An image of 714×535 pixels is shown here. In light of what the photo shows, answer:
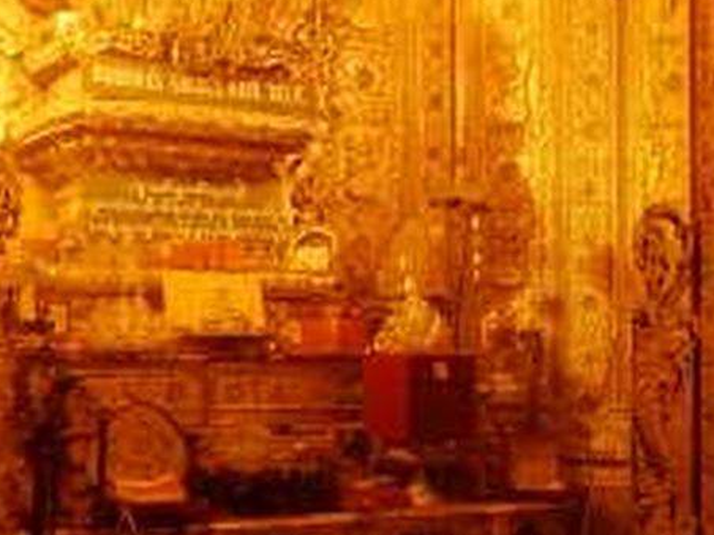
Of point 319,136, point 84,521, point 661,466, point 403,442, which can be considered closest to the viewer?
point 661,466

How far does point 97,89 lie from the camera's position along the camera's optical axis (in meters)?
7.65

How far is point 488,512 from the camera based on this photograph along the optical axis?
6901 millimetres

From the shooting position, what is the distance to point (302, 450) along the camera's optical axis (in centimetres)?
703

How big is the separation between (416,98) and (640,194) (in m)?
1.78

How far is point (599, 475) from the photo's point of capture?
25.3 feet

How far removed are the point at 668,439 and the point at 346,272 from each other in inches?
170

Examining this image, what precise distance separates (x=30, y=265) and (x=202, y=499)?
204 centimetres

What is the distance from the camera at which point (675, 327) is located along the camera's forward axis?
4.65 meters

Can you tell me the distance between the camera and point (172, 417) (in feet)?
22.4

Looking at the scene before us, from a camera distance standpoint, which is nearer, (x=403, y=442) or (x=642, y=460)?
(x=642, y=460)

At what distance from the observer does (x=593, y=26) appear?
867cm

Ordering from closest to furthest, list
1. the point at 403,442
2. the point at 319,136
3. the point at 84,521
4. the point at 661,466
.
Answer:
1. the point at 661,466
2. the point at 84,521
3. the point at 403,442
4. the point at 319,136

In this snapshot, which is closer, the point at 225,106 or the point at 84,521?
the point at 84,521

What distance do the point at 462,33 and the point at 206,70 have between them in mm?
1873

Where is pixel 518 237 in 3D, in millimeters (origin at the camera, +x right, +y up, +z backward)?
(960, 178, -8955)

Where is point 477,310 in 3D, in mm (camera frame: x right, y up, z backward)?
(714, -252, -8931)

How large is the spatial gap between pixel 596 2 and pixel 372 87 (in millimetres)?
1403

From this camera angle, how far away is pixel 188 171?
821 cm

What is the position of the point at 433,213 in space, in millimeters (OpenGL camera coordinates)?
(457, 321, -9001)

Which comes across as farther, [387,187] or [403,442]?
[387,187]

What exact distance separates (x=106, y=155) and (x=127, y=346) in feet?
3.69

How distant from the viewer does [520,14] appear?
29.9 ft
